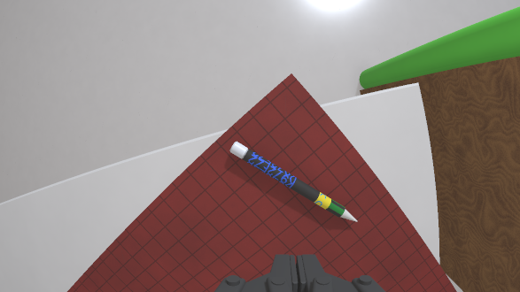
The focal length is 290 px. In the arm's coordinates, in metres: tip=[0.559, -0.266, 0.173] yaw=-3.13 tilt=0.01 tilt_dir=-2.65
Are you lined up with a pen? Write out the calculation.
Pen: pixel (290, 180)
Spot straight below the gripper: (283, 192)
Offset right in the picture ≈ 0.004 m
Offset up in the picture ≈ 0.012 m
Picture right, in the arm's axes = (cos(yaw), sin(yaw)) = (cos(-3.13), sin(-3.13)) = (-1.000, -0.012)
Picture up, in the arm's axes = (-sin(yaw), cos(yaw)) = (0.012, -1.000)
Move = offset right × picture right + offset up × picture up = 0.004 × (-1.000, -0.012) + 0.012 × (0.012, -1.000) = (-0.004, -0.012) m
New position = tip + move = (0.559, -0.266) + (-0.004, -0.012) = (0.555, -0.278) m
Distance to move = √((-0.004)² + (-0.012)²) = 0.013 m
Lined up (within 0.02 m)? 0.013 < 0.02, so yes
